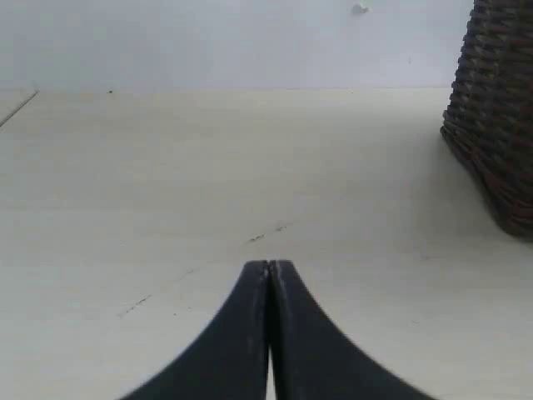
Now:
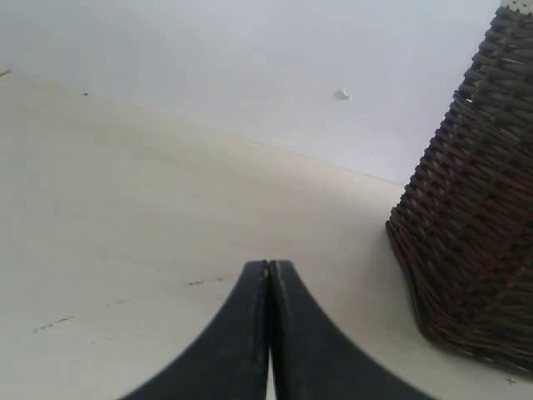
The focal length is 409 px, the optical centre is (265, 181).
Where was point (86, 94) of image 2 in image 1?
[110, 92]
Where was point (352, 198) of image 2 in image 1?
[398, 115]
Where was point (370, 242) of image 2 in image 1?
[427, 153]
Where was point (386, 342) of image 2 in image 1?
[465, 248]
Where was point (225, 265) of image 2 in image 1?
[281, 214]
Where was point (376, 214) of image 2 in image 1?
[429, 121]
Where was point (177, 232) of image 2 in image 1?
[228, 195]
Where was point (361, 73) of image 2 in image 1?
out of view
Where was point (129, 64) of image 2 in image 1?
[140, 48]
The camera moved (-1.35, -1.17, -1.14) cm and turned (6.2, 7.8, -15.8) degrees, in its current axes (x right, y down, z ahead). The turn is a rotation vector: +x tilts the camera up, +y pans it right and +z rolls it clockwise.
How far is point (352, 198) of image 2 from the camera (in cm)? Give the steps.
Same point in image 1: (398, 115)
Lens distortion: small
With the camera's turn undone = (398, 115) rotated by (-6.2, -7.8, 15.8) degrees = (345, 190)
Parallax in y = 190 - 198 = -8 px, too small to triangulate
Depth by eye ~ 62.0 cm
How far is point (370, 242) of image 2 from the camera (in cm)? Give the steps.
Same point in image 1: (427, 153)
Lens distortion: small
With the camera's turn undone = (427, 153) rotated by (-6.2, -7.8, 15.8) degrees = (362, 233)
Parallax in y = 233 - 242 = -9 px, too small to triangulate
Depth by eye ~ 52.8 cm
